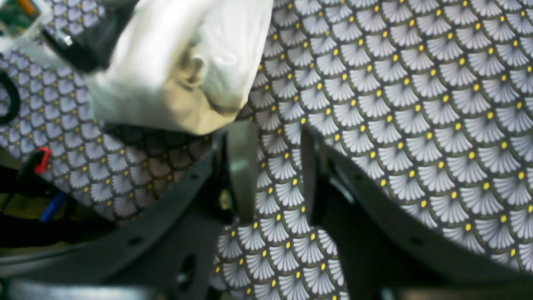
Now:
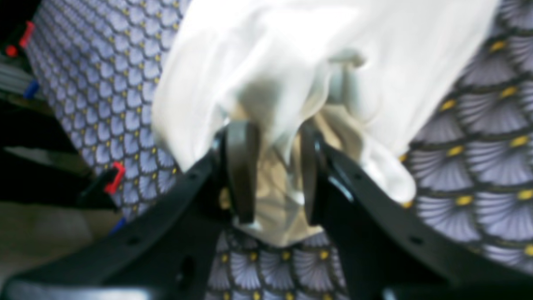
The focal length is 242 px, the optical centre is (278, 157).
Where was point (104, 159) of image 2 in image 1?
[28, 148]
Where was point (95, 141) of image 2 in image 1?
[18, 137]
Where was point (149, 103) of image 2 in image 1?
[66, 95]
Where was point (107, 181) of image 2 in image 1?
[36, 163]
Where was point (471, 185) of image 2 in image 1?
[272, 100]
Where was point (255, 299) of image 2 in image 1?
hidden
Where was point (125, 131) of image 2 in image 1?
[46, 121]
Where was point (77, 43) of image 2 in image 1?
out of view
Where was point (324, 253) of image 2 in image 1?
hidden
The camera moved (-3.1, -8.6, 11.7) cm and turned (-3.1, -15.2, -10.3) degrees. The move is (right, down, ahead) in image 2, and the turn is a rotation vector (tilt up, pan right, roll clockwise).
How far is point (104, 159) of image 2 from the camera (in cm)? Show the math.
Same point in image 1: (28, 148)
Lens distortion: small
Corrected for the turn = (28, 148) rotated by (3.1, 15.2, 10.3) degrees = (138, 106)
Disparity in y = 106 - 159 = -53 px
Pixels from centre = 106 - 157 = -51 px
Depth = (focal length · move down - pixels from centre · move ahead) / disparity = (242 · (-8.6) - (-51) · 11.7) / (-53) = (-2081.2 - (-596.7)) / (-53) = -1484.5 / (-53) = 28.0 cm
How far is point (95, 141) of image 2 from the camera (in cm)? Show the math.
Same point in image 1: (18, 137)
Lens distortion: too large to triangulate
Depth ≈ 29.7 cm
